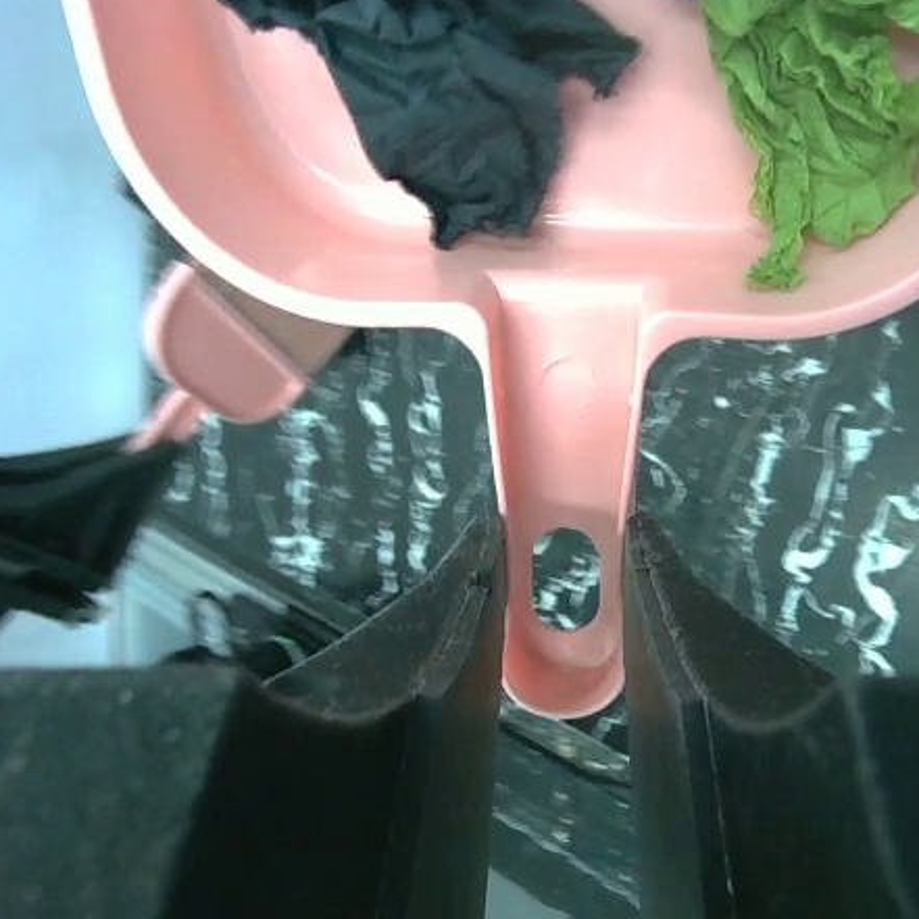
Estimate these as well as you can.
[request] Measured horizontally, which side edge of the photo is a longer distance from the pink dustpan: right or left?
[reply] right
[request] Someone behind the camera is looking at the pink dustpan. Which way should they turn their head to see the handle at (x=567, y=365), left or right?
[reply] right
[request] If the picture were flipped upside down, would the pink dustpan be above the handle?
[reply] no
